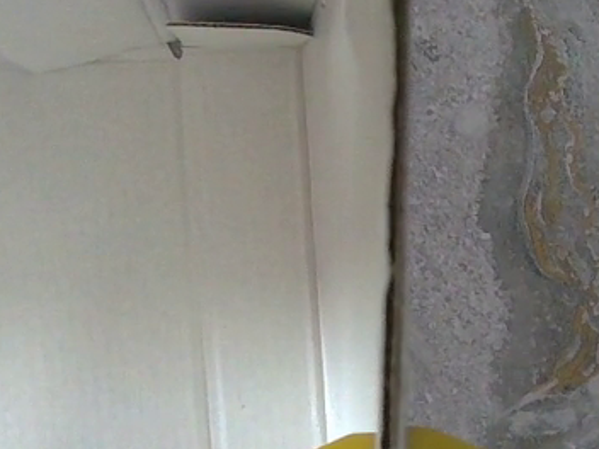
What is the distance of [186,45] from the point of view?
8.11 inches

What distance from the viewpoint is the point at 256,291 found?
21.5cm

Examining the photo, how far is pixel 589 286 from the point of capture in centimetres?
22.9

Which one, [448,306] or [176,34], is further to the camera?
[448,306]

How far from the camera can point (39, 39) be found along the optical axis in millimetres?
185

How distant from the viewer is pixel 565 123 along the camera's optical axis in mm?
225

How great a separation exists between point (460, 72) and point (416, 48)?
0.017 m

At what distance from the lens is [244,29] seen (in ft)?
0.623

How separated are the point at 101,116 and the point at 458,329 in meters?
0.134

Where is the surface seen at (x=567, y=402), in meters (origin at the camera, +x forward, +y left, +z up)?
(0.229, -0.096, -0.064)

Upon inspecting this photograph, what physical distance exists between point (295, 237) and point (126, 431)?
78mm

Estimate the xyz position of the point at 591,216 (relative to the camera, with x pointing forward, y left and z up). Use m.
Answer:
(0.228, -0.105, 0.003)

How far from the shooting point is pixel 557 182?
226 millimetres

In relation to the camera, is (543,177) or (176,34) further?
(543,177)

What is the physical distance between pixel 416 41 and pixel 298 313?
0.097 m

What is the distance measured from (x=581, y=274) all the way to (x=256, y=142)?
0.123 meters

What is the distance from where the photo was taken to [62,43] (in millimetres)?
189

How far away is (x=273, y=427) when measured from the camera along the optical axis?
215 mm

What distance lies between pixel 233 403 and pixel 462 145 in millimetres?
113

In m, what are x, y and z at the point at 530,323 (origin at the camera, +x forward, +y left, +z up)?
(0.227, -0.081, -0.035)

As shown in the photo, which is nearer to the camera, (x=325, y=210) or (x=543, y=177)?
(x=325, y=210)
